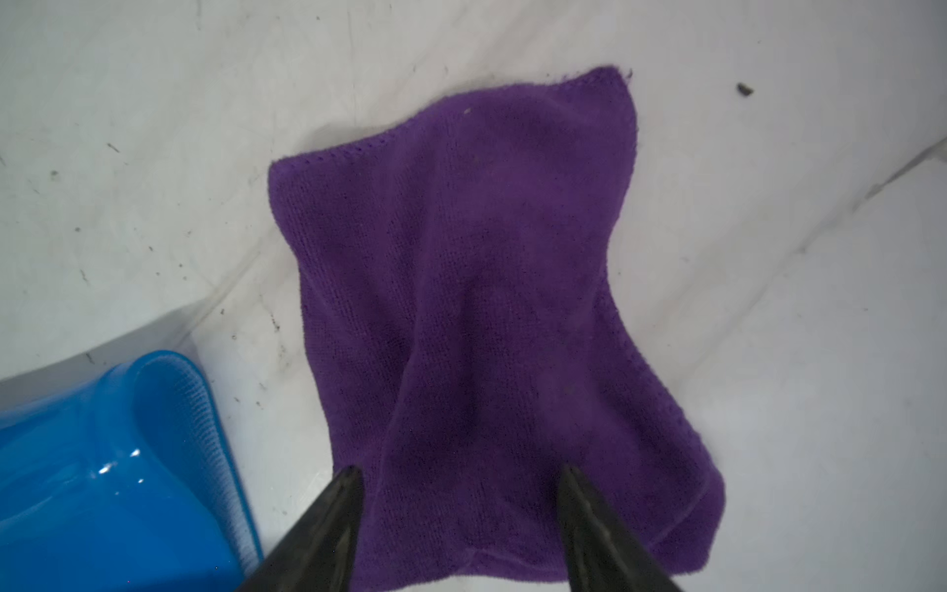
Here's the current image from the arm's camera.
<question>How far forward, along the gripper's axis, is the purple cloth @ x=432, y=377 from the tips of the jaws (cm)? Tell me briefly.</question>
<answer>Still 1.6 cm.</answer>
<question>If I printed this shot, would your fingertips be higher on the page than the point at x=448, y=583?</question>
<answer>Yes.</answer>
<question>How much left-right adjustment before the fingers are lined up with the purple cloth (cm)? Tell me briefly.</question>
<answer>Looks like 1.0 cm left.</answer>
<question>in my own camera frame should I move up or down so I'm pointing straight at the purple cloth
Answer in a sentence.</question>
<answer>I'd say up.</answer>
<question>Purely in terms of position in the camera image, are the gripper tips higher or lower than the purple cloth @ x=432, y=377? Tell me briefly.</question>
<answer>In the camera image, the gripper tips appear lower than the purple cloth @ x=432, y=377.</answer>
